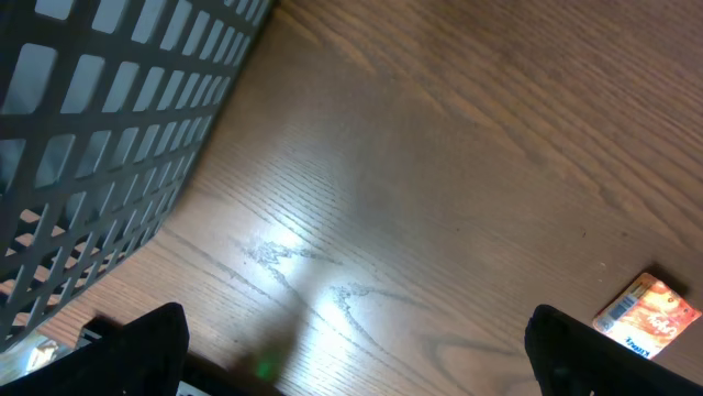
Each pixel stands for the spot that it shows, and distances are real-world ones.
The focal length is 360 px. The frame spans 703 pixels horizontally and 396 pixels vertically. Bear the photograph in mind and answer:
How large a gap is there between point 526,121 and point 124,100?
1.053 ft

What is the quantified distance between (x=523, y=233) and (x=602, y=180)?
0.089 metres

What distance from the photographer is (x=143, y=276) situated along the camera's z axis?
399 millimetres

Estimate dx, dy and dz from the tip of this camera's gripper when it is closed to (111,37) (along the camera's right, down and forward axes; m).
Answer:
(-0.095, -0.097, 0.044)

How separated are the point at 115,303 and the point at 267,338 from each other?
18.1 cm

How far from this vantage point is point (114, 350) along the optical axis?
0.072m

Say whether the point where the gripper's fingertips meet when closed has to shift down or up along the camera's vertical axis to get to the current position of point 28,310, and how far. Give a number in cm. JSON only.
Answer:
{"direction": "down", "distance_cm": 2.8}

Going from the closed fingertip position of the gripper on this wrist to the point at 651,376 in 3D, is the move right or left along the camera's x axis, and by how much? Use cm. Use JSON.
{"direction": "right", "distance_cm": 5.1}

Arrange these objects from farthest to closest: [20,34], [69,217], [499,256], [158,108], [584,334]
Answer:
1. [499,256]
2. [158,108]
3. [69,217]
4. [20,34]
5. [584,334]

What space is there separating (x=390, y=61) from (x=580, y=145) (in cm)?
19.8

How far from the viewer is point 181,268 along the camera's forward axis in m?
0.394

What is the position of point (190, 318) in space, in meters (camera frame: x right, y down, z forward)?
(-0.188, 0.137, 0.407)

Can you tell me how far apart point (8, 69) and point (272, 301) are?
0.327 metres

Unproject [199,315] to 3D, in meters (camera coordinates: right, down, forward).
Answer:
(-0.177, 0.132, 0.406)

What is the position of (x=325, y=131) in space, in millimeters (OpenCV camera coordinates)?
(-28, -66, 350)

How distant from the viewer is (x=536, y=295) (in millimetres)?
374

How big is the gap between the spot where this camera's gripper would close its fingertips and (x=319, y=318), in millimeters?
320

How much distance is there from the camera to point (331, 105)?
345 mm

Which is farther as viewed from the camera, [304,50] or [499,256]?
[499,256]

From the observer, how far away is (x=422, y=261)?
374mm

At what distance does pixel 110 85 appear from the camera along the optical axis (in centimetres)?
15.3

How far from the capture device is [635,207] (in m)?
0.347

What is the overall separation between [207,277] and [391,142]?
25.0cm

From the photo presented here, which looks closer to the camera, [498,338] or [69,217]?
[69,217]

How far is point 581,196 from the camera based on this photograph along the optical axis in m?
0.348

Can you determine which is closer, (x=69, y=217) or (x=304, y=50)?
(x=69, y=217)

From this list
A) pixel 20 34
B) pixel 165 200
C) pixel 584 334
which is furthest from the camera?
pixel 165 200
